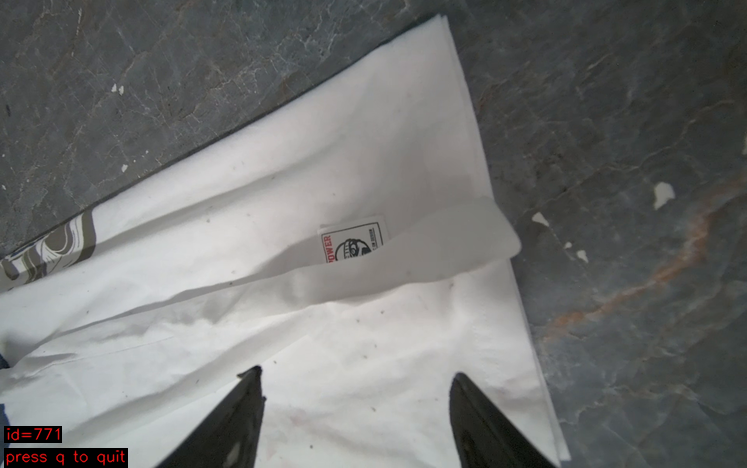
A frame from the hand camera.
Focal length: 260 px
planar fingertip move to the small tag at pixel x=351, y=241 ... Left by 0.3 centimetres / up by 1.5 centimetres.
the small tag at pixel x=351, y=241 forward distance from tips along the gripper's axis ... 7.2 centimetres.
